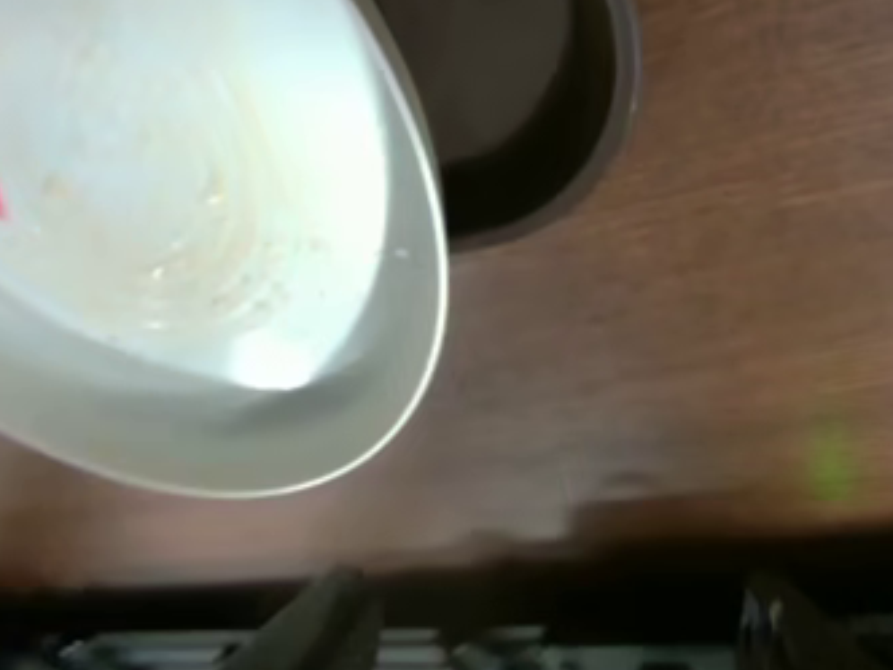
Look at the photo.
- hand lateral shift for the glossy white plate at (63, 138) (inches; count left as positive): 4.5
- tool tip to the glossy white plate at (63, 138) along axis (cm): 12.7
